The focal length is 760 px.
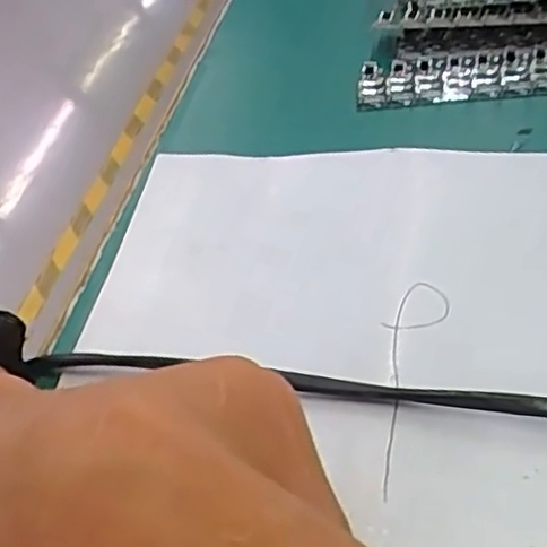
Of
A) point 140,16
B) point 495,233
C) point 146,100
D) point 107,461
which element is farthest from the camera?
point 140,16

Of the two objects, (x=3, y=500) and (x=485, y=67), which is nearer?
(x=3, y=500)

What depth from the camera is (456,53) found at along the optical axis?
300 millimetres

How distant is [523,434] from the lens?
0.18 m

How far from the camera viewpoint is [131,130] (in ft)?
5.49

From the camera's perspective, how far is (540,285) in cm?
29.2

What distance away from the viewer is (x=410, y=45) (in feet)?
1.01

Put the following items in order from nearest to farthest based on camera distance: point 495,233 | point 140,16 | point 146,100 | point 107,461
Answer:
point 107,461, point 495,233, point 146,100, point 140,16

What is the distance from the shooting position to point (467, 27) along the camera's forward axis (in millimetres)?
304

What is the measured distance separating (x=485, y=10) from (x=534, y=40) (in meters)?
0.03

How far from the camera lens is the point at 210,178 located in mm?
294

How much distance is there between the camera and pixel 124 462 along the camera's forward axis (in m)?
0.10

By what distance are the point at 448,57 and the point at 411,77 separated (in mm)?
18

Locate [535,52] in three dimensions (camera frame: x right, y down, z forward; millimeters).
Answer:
(102, -86, 291)

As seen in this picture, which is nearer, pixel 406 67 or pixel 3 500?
pixel 3 500

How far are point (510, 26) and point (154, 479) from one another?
0.26m

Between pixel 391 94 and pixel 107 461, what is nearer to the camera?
pixel 107 461

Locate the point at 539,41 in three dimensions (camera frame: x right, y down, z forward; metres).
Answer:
(0.105, -0.091, 0.293)

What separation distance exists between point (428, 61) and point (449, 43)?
0.01 metres

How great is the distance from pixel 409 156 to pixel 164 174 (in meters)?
0.10

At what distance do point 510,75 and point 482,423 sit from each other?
15.8cm

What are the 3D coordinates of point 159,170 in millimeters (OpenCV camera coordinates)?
(-44, -40, 296)

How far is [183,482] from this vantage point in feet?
0.31
